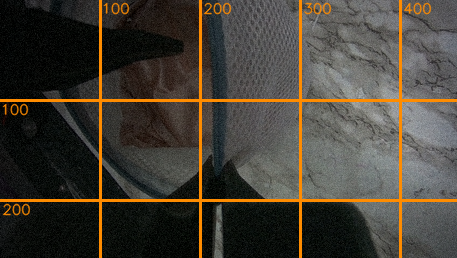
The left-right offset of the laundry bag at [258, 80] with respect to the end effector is 0.022 meters to the right.
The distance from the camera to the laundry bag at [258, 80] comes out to 0.120 meters.
